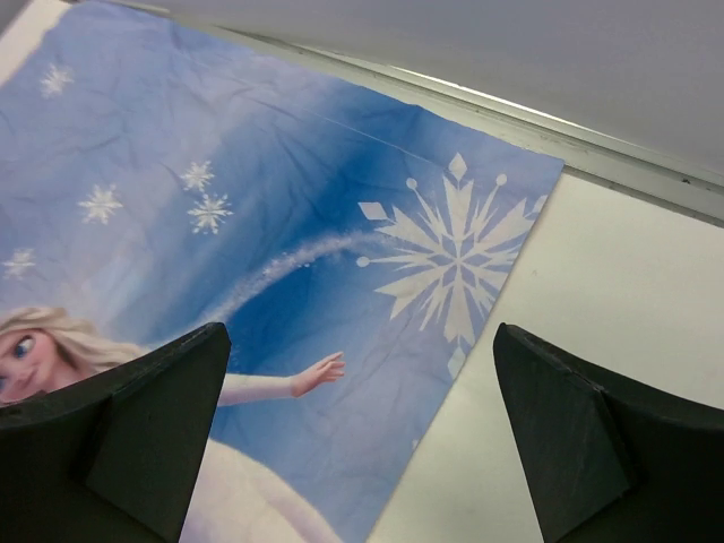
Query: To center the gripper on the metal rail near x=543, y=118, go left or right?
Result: right
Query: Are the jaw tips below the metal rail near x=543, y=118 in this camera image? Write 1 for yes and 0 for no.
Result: 1
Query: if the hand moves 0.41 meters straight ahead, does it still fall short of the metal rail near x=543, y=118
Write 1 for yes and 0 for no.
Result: 0
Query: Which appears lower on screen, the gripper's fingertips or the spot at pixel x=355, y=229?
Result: the gripper's fingertips
